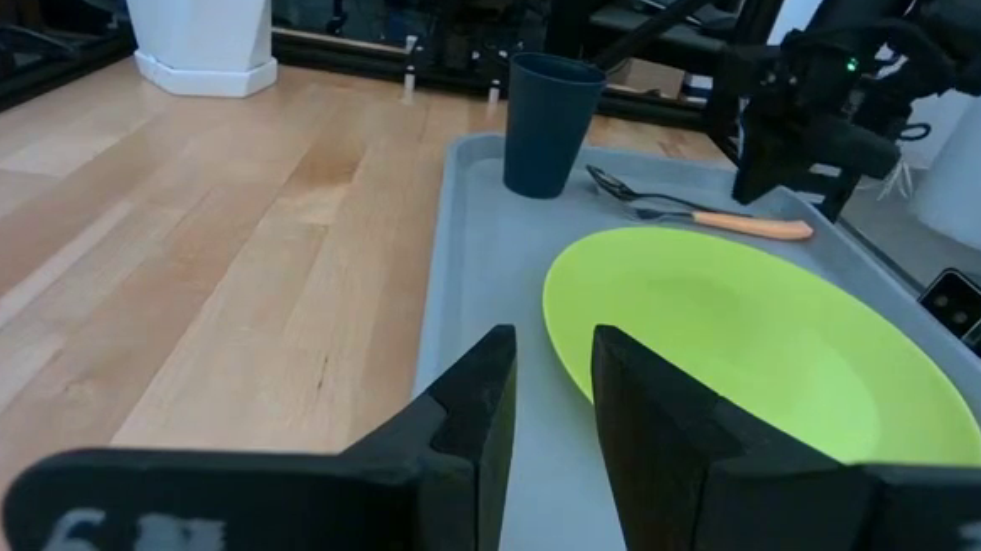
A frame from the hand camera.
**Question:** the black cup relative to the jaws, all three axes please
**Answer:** 3.0 cm right, 3.4 cm up and 34.2 cm forward from the fingertips.

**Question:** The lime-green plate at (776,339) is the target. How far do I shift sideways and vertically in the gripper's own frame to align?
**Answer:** The alignment correction needed for the lime-green plate at (776,339) in the gripper frame is 17.3 cm right and 12.4 cm down.

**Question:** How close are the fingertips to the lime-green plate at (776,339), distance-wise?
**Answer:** The lime-green plate is 31.1 cm away.

